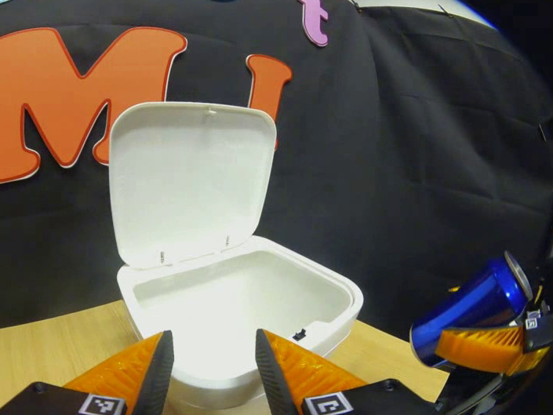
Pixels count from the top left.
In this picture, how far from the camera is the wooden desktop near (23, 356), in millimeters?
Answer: Close to 202 millimeters.
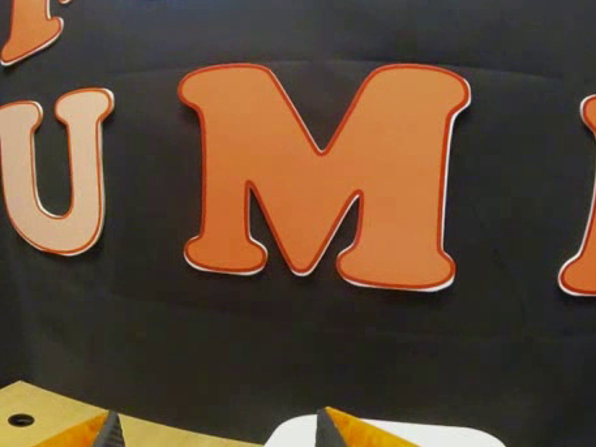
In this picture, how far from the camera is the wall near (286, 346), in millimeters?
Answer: Close to 540 millimeters.
